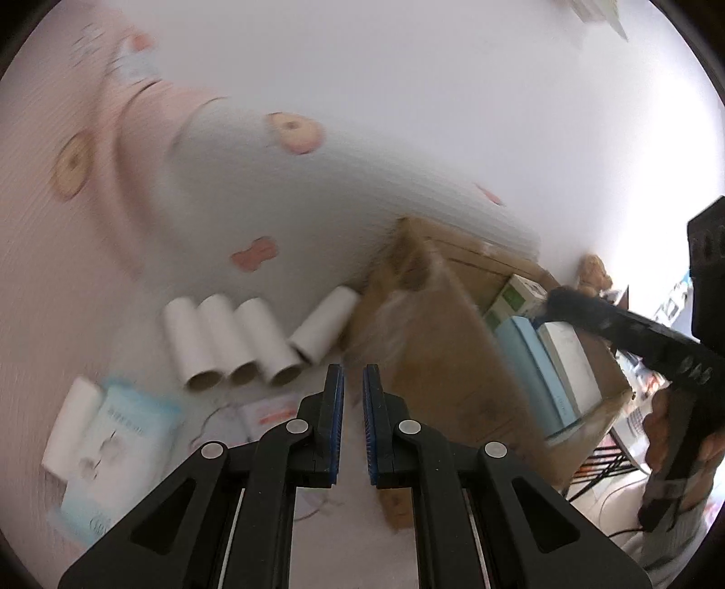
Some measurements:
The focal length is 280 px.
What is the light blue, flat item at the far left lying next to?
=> It is lying next to a white roll.
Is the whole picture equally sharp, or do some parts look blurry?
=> No, some parts look blurry, such as the dark equipment at the right, while the gripper is fairly sharp.
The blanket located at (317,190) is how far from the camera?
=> about 282 mm
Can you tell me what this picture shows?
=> A black gripper is held over a pale printed fabric surface with several white rolls, a pale blue pack and an open brown box holding packages, while part of a person's hand and dark equipment show at the right.
